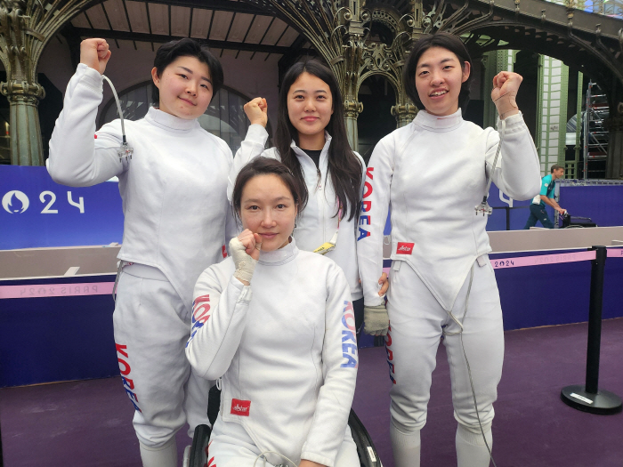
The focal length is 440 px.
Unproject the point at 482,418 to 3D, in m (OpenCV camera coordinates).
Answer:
(0.64, 0.69, 1.64)

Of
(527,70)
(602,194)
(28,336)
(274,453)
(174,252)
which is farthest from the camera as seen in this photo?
(527,70)

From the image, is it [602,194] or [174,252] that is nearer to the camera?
[174,252]

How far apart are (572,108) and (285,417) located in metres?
18.4

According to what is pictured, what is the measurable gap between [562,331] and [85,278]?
385 centimetres

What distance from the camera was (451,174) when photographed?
1604 mm

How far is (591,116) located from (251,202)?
16.0m

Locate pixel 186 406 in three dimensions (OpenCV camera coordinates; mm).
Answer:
(-471, 653, 1641)

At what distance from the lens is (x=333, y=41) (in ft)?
24.0

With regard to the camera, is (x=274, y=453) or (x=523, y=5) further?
(x=523, y=5)

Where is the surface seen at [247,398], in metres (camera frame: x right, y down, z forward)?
(-0.19, 0.49, 1.28)

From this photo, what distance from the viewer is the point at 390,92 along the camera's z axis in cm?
1262

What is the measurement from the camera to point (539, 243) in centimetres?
490

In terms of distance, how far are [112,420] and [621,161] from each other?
11.6 meters

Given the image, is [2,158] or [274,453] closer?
[274,453]

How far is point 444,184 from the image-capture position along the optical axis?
1.60 meters

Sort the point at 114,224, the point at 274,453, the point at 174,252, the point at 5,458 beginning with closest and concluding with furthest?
1. the point at 274,453
2. the point at 174,252
3. the point at 5,458
4. the point at 114,224

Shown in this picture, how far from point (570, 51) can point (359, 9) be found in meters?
5.25

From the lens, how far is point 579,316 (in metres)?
4.08

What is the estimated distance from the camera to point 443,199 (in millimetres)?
1603

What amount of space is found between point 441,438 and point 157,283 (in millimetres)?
1755

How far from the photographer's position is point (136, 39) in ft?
32.8

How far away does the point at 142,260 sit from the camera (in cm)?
147
